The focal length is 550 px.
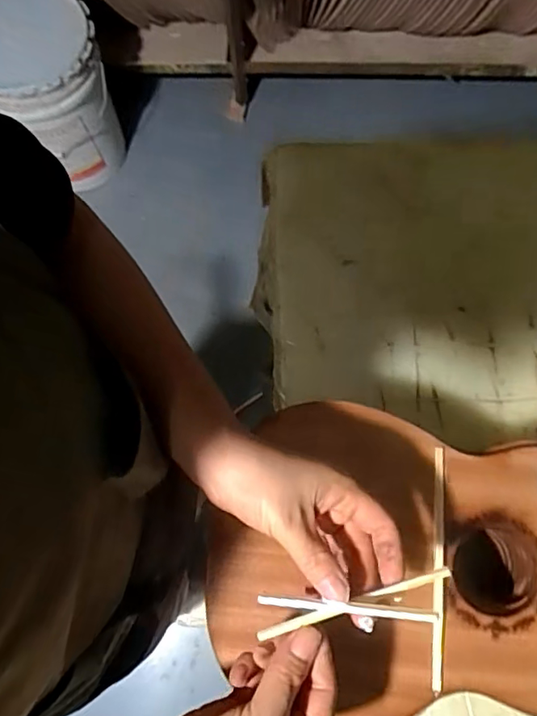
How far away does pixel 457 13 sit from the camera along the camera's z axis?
1449mm

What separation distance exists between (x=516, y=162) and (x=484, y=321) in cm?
19.2

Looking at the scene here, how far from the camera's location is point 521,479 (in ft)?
1.393

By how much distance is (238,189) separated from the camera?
168.8 cm

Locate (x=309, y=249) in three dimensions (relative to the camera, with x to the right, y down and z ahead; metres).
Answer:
(0.045, -0.117, 0.617)

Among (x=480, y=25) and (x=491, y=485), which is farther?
(x=480, y=25)

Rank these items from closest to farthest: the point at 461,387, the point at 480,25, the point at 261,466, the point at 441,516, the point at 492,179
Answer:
the point at 261,466 < the point at 441,516 < the point at 461,387 < the point at 492,179 < the point at 480,25

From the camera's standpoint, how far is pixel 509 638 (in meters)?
0.390

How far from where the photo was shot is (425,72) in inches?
61.31

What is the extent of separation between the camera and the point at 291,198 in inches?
25.52

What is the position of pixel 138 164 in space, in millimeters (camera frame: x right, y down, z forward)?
(-382, -564, 1676)

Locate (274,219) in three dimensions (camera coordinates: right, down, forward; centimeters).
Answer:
(0.6, -15.6, 64.4)

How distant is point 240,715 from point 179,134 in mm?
1666

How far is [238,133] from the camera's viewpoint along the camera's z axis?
5.578ft

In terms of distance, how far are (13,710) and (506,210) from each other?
2.036 feet

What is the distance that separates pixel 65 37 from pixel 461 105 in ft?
3.599

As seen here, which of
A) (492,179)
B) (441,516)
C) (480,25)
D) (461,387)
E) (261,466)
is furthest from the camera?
(480,25)

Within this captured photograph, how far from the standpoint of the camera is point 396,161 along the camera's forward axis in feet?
2.132

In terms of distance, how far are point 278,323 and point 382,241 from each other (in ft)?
0.475

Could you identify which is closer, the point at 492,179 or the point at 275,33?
the point at 492,179

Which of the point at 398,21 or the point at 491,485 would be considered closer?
the point at 491,485

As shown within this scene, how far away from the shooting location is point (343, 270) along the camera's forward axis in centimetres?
61.1

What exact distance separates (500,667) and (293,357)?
33.6 centimetres
